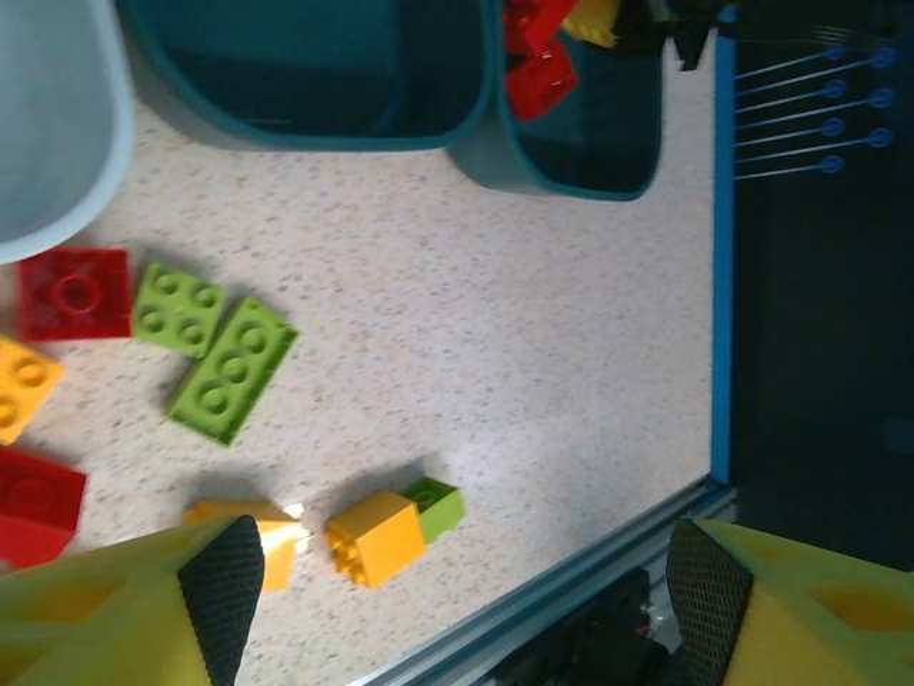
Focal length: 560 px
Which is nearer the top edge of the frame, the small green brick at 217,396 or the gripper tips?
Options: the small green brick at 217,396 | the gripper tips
the small green brick at 217,396
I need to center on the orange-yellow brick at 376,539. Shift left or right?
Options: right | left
left
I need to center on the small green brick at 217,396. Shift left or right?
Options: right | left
left
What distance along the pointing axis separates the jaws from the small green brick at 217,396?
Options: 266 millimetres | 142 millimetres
142 millimetres
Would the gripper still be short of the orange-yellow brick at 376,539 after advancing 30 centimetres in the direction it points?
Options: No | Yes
No
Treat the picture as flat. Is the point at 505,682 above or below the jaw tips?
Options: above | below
below
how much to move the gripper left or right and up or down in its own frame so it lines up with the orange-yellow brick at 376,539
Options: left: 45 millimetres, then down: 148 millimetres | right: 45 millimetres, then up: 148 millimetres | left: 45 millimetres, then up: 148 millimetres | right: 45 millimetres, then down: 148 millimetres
left: 45 millimetres, then down: 148 millimetres
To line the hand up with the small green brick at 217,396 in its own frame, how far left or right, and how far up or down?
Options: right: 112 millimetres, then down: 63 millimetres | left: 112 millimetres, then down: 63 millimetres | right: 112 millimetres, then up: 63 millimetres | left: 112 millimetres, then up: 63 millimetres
left: 112 millimetres, then down: 63 millimetres
